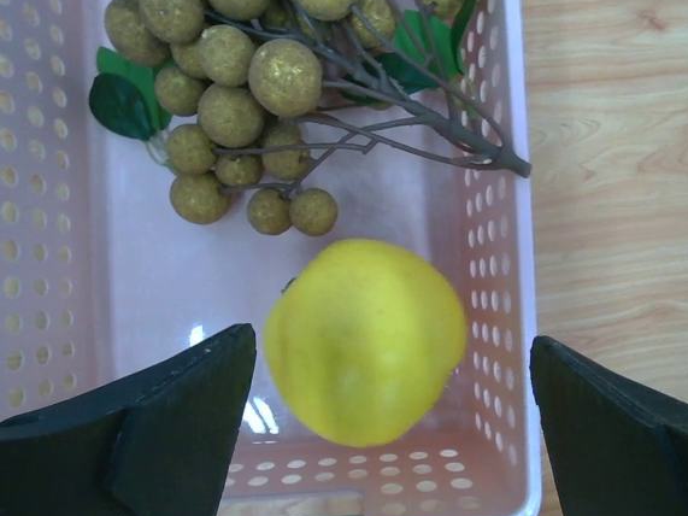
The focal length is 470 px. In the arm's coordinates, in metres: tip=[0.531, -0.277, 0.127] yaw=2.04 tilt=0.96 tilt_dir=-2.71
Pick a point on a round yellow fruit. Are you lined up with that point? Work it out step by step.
Round yellow fruit: pixel (365, 333)
Going straight down, the gripper lands at: (388, 340)
Gap right in the image ≈ -0.009 m
Gap up in the image ≈ 0.002 m
Image right, in the arm's axes = (cos(yaw), sin(yaw)) = (cos(2.04), sin(2.04)) = (-0.452, 0.892)
Image up, in the arm's axes = (-sin(yaw), cos(yaw)) = (-0.892, -0.452)
Move = gap right × image right + gap up × image up = -0.009 × (-0.452, 0.892) + 0.002 × (-0.892, -0.452) = (0.002, -0.009) m
New position = tip + move = (0.531, -0.277) + (0.002, -0.009) = (0.533, -0.286) m
Distance to move = √(0.002² + (-0.009)²) = 0.009 m
Lined up (within 0.02 m)? 0.009 < 0.02, so yes
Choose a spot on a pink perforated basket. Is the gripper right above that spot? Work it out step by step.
Pink perforated basket: pixel (116, 285)
Going straight down, the gripper lands at: (388, 340)
Gap right in the image ≈ -0.139 m
Gap up in the image ≈ 0.022 m
Image right, in the arm's axes = (cos(yaw), sin(yaw)) = (cos(2.04), sin(2.04)) = (-0.452, 0.892)
Image up, in the arm's axes = (-sin(yaw), cos(yaw)) = (-0.892, -0.452)
Move = gap right × image right + gap up × image up = -0.139 × (-0.452, 0.892) + 0.022 × (-0.892, -0.452) = (0.043, -0.134) m
New position = tip + move = (0.531, -0.277) + (0.043, -0.134) = (0.574, -0.411) m
Distance to move = √(0.043² + (-0.134)²) = 0.141 m
Lined up (within 0.02 m)? 0.141 ≥ 0.02, so no
